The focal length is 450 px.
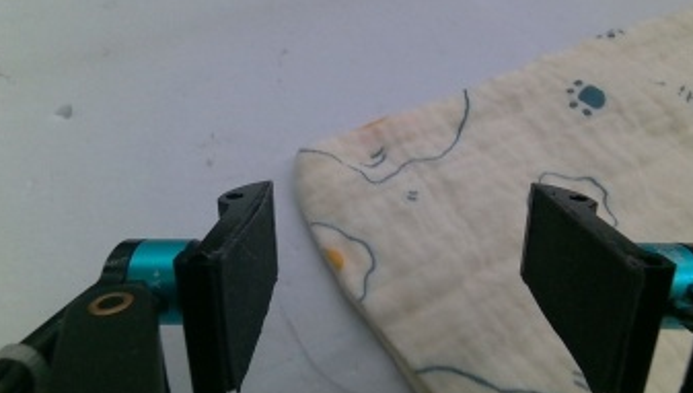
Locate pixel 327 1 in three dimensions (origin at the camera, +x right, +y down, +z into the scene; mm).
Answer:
(-9, -92, 209)

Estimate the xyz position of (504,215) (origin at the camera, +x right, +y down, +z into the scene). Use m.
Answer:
(0.053, 0.006, 0.147)

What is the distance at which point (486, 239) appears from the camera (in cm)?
14.2

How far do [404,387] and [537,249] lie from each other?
51mm

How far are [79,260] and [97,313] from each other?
0.081m

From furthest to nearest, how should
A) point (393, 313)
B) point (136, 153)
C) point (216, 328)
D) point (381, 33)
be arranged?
point (381, 33)
point (136, 153)
point (393, 313)
point (216, 328)

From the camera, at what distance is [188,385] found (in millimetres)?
96

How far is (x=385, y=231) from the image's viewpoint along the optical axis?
0.142 m

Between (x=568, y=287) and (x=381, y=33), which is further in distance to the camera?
(x=381, y=33)

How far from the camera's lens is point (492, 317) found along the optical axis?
12.8 cm

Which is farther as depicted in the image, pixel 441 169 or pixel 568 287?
pixel 441 169

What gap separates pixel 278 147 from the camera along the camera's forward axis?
159mm

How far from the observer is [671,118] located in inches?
6.98

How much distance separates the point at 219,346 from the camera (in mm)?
71

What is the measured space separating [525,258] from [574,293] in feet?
0.069

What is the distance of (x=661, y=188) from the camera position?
0.157 metres

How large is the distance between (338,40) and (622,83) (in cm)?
12.4

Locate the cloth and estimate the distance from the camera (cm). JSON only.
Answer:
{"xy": [560, 153], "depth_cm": 16.4}
